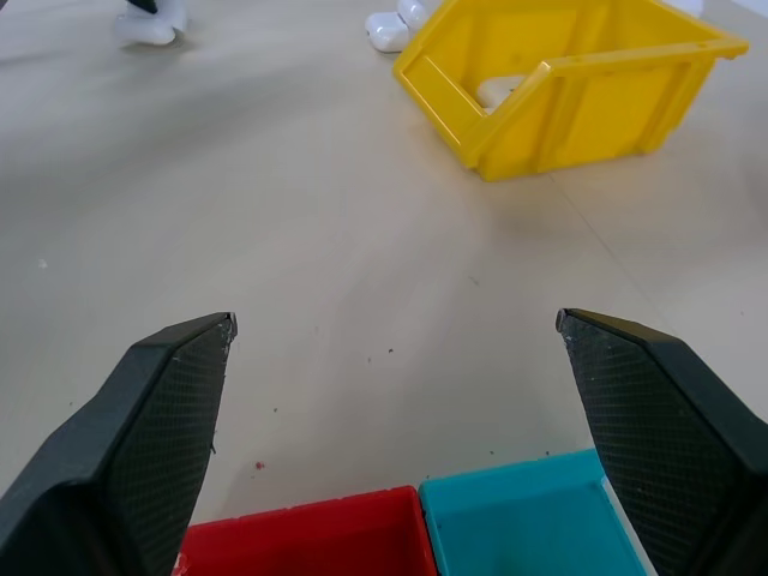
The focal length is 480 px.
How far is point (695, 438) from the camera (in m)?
0.063
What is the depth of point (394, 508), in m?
0.139
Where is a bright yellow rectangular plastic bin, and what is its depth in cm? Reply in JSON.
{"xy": [576, 83], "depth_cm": 25.2}
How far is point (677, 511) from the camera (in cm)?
6.6
